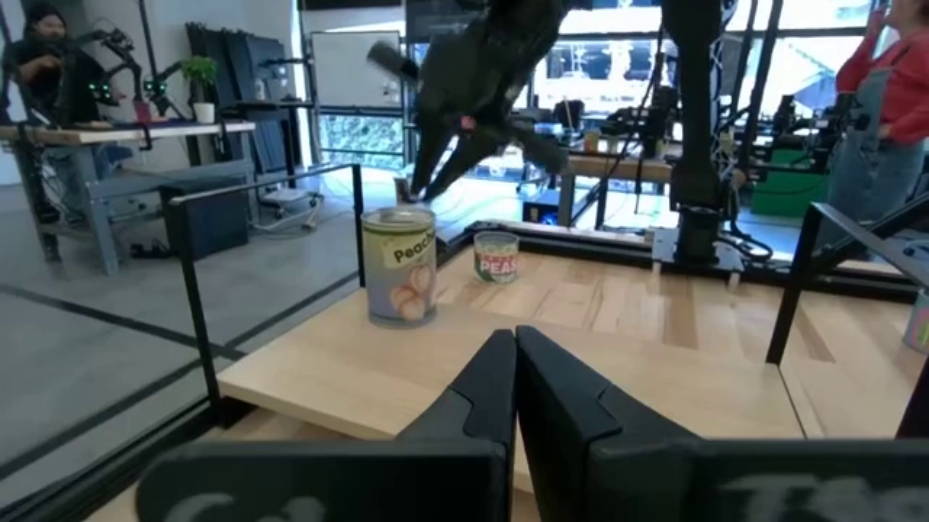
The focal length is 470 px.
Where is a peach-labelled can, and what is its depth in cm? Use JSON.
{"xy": [399, 261], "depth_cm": 40.4}
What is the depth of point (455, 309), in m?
0.47
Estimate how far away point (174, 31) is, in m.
3.63
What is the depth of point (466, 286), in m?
0.63
